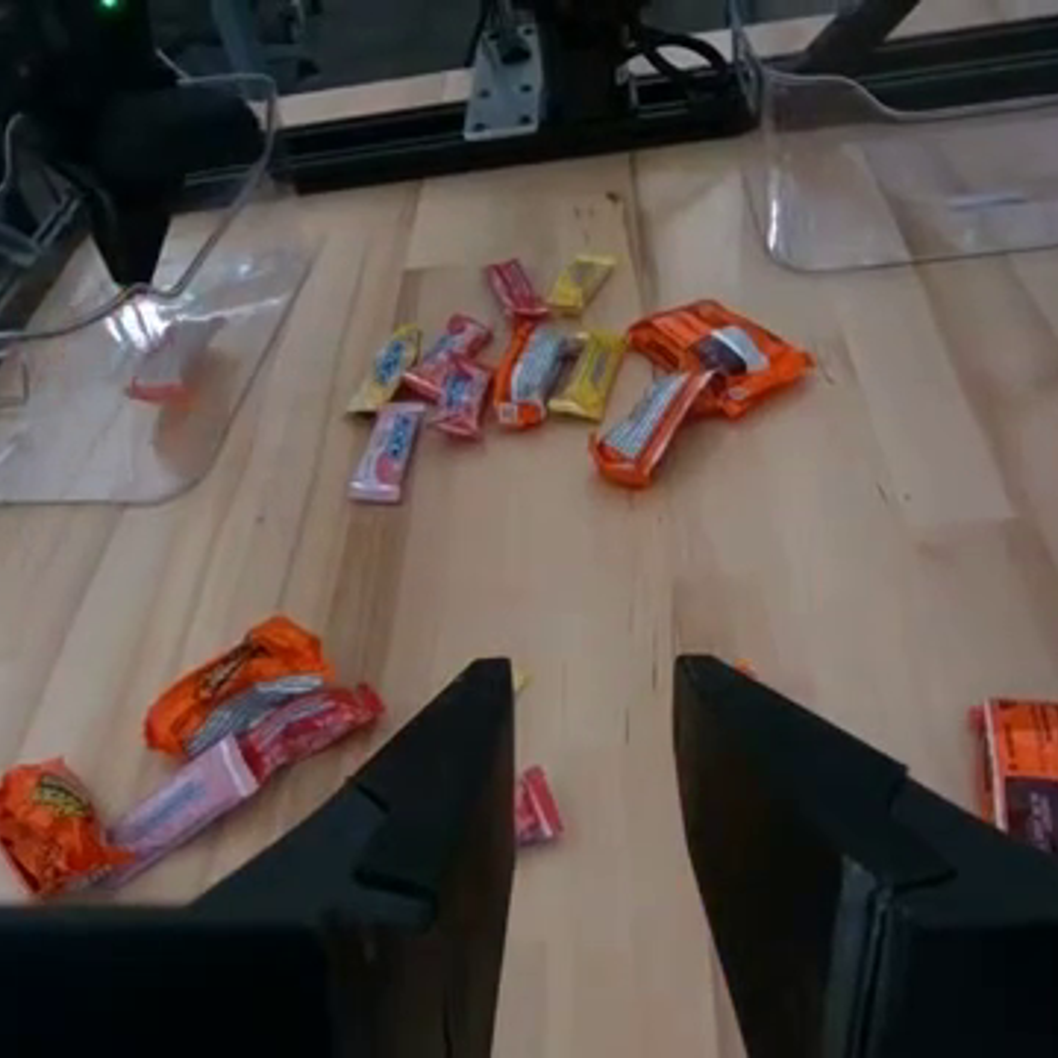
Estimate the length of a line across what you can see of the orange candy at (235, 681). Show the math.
True span ≈ 6.7 cm
Opposite edges: (145, 729), (314, 641)
Apparent span = √((314 - 145)² + (729 - 641)²) = 191 px
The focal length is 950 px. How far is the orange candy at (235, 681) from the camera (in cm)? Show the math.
Depth = focal length · true span / apparent span = 950 · 6.7 / 191 = 33.3 cm
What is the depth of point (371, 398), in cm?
47.0
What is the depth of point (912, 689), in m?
0.322
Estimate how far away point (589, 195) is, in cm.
59.0
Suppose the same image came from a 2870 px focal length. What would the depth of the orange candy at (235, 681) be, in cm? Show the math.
Depth = focal length · true span / apparent span = 2870 · 6.7 / 191 = 100.7 cm
